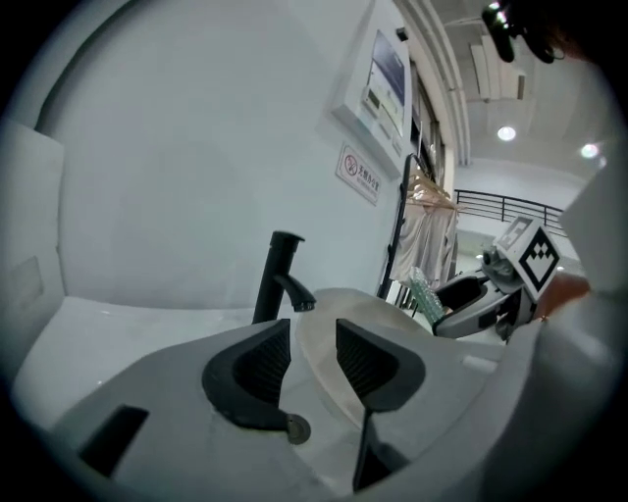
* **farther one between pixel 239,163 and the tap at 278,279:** pixel 239,163
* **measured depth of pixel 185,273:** 22cm
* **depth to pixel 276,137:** 27cm
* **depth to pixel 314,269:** 41cm
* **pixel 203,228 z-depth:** 23cm
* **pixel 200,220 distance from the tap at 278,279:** 18cm
